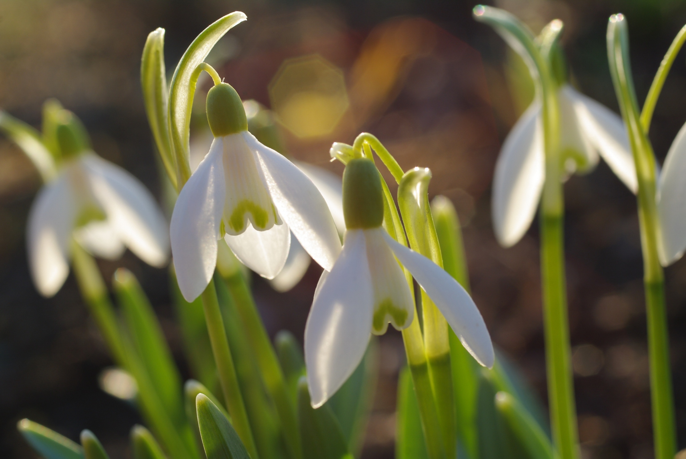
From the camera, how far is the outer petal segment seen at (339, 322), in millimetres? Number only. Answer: 88
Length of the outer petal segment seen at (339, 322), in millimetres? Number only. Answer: 20
